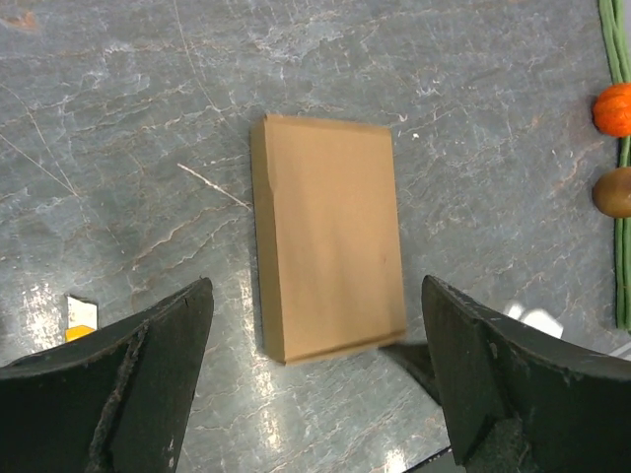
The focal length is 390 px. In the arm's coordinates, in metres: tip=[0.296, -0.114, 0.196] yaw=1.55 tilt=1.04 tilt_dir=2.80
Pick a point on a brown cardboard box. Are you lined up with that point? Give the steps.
Brown cardboard box: pixel (322, 172)
Where the gripper would land if lowered vertically: (208, 280)
Offset right in the image ≈ 0.087 m
Offset up in the image ≈ 0.091 m
Image right, in the arm's axes = (cos(yaw), sin(yaw)) = (cos(1.55), sin(1.55)) = (0.021, 1.000)
Image up, in the arm's axes = (-sin(yaw), cos(yaw)) = (-1.000, 0.021)
Move = offset right · image right + offset up · image up = 0.087 · (0.021, 1.000) + 0.091 · (-1.000, 0.021) = (-0.089, 0.089) m
Goal = tip + move = (0.296, -0.114) + (-0.089, 0.089) = (0.207, -0.025) m
Length of the move = √((-0.089)² + 0.089²) = 0.126 m
Lined up (within 0.02 m)? 0.126 ≥ 0.02, so no
